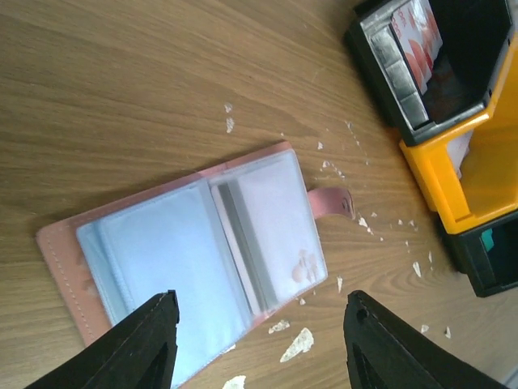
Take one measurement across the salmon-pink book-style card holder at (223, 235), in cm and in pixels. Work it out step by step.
True size: about 15.0 cm
Edge pixels: (75, 319), (316, 233)
Apparent size = sqrt((316 - 75)^2 + (319 - 233)^2) = 256 px
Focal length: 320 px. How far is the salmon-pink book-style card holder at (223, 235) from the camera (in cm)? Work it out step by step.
Distance from the camera = focal length * true size / apparent size = 320 * 15.0 / 256 = 18.8 cm
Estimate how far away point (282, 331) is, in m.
0.22
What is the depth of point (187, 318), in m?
0.16
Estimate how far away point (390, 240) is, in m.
0.31
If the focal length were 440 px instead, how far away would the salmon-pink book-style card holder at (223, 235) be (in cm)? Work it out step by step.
Distance from the camera = focal length * true size / apparent size = 440 * 15.0 / 256 = 25.8 cm
